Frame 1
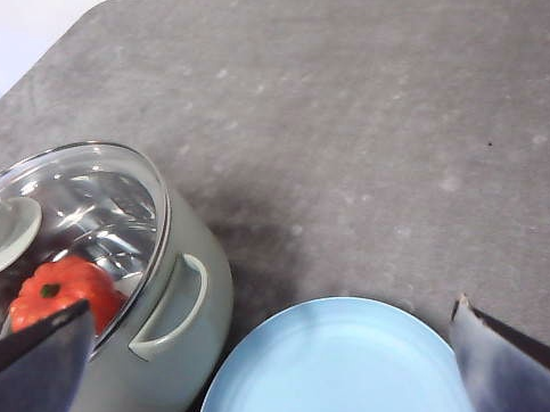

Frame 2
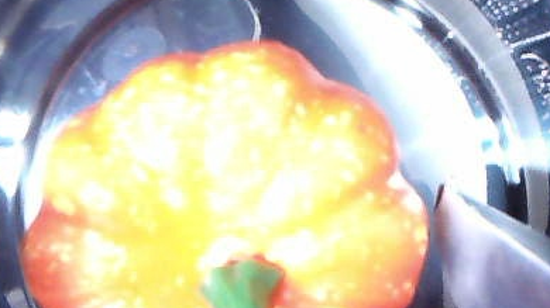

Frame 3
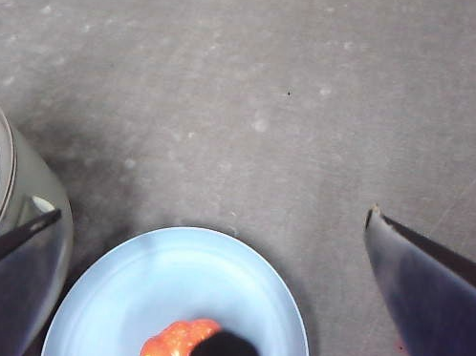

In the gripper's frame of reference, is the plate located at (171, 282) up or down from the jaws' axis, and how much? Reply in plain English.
Moving 179 mm down aligns it.
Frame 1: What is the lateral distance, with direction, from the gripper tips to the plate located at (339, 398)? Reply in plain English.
Just about 49 mm to the right.
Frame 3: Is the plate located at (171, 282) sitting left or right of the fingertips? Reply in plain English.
Confirmed: left.
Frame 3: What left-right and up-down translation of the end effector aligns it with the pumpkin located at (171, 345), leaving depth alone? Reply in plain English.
30 mm to the left and 164 mm down, roughly.
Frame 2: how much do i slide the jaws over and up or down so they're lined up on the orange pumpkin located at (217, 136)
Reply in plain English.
I'd say 0 mm to the right and 25 mm up.
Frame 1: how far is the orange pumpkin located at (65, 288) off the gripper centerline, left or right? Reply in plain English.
Estimate: 162 mm to the left.
